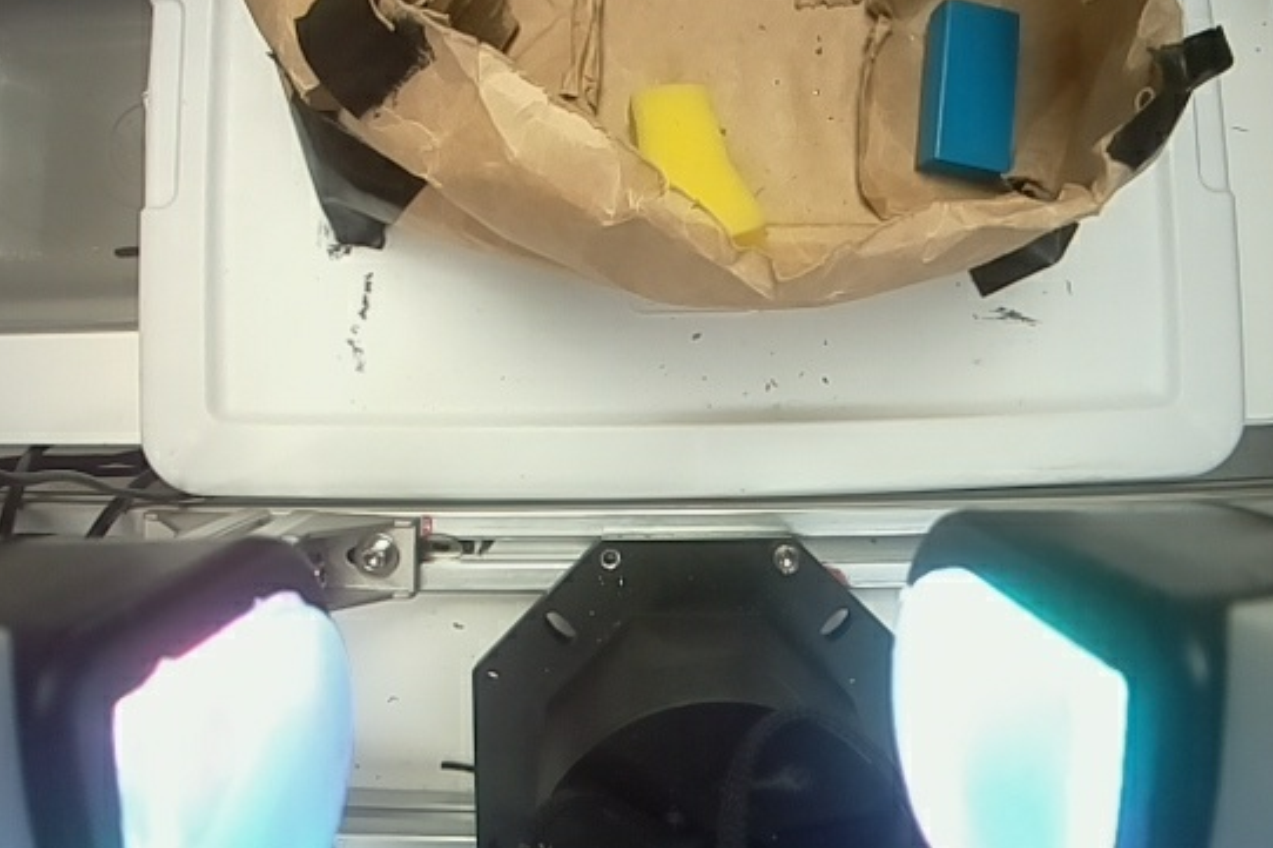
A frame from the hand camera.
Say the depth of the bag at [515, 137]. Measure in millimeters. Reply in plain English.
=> From the viewpoint of this photo, the bag at [515, 137] is 168 mm away.
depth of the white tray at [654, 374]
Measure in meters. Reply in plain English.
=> The camera is separated from the white tray at [654, 374] by 0.285 m.
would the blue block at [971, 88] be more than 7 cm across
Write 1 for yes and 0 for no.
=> 0
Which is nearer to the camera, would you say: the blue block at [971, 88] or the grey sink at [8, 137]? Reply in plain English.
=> Of the blue block at [971, 88] and the grey sink at [8, 137], nearest the camera position is the blue block.
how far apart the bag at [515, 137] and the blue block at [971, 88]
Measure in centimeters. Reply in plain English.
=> From the bag at [515, 137] to the blue block at [971, 88] it is 19.0 cm.
